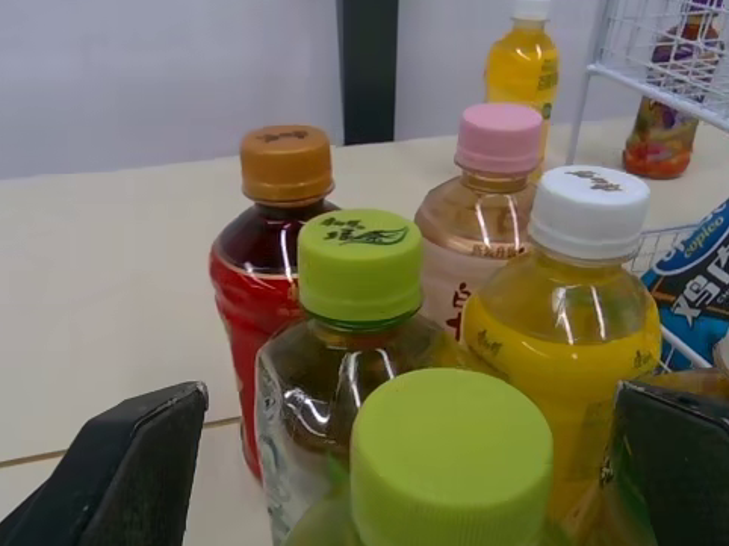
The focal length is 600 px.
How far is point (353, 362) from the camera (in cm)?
15.4
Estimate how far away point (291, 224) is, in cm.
21.9
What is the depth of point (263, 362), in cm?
17.1
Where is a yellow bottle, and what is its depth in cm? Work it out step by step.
Pixel: (522, 59)
Edges: (485, 71), (557, 79)
Size in the image = sqrt((557 - 485)**2 + (79 - 71)**2) = 72 px
True size ~ 6.0 cm
Depth = focal length * true size / size in the image = 600 * 6.0 / 72 = 50.0 cm
